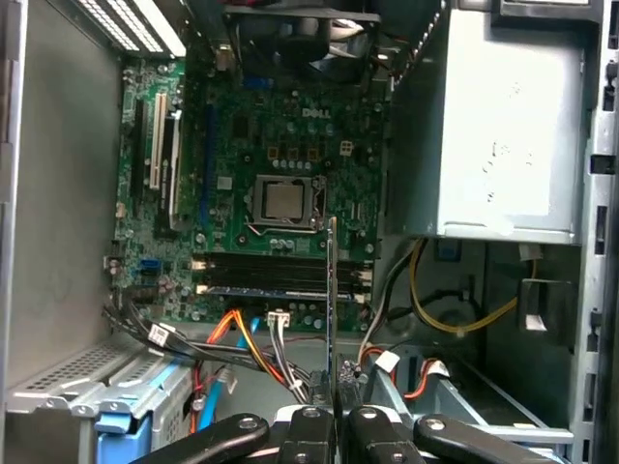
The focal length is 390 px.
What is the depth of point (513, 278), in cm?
32.0
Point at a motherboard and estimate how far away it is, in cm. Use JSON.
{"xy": [237, 168], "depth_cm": 35.8}
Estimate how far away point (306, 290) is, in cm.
34.5
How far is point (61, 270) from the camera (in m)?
0.29
